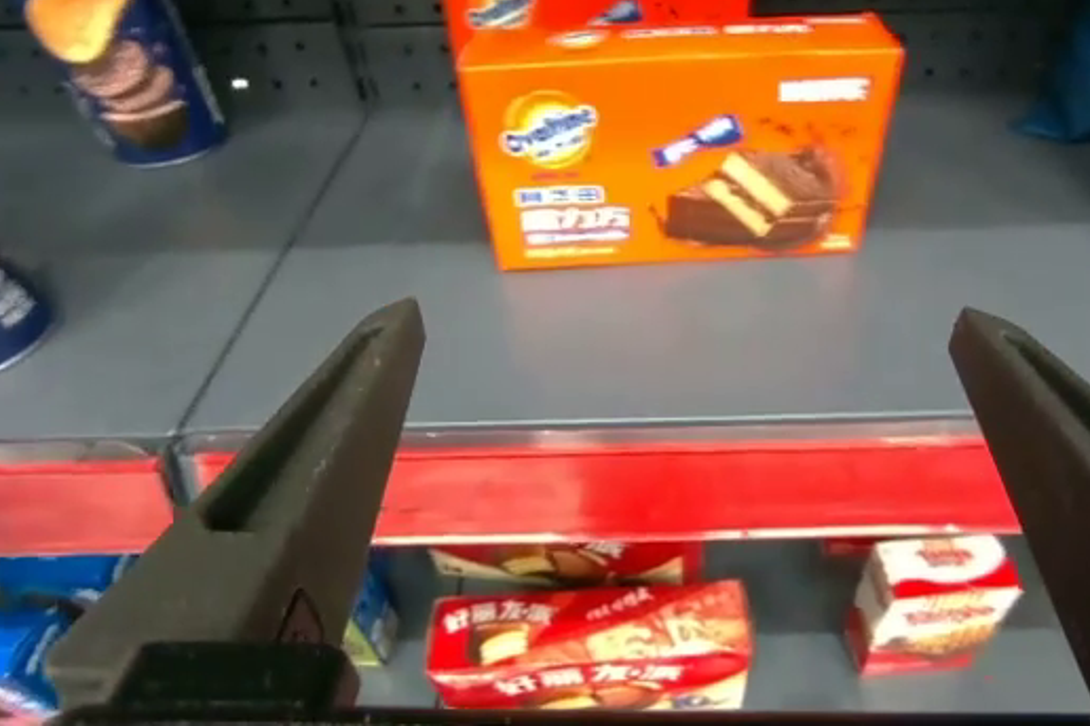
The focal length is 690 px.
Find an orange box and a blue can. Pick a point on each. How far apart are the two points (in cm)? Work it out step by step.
Orange box: at (677, 138), depth ≈ 28.0 cm
Blue can: at (100, 11), depth ≈ 35.1 cm
Difference across the image ≈ 30.5 cm
Depth difference = 35.1 - 28.0 = 7.1 cm
Distance = sqrt(difference across the image^2 + depth difference^2) = sqrt(30.5^2 + 7.1^2) = 31.3 cm
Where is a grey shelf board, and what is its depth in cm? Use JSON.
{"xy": [776, 338], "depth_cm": 28.6}
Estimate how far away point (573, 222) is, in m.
0.305
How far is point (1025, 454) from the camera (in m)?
0.100
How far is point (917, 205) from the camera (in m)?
0.353
